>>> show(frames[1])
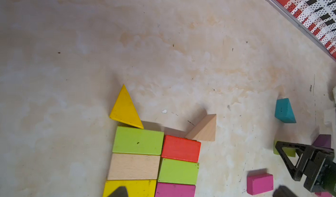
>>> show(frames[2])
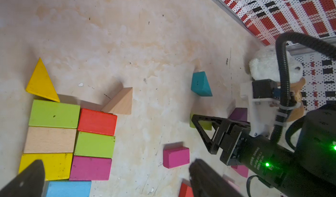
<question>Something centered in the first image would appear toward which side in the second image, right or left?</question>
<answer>Left</answer>
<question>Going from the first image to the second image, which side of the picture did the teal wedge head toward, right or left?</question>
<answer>Left</answer>
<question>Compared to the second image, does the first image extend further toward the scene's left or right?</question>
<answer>Left</answer>
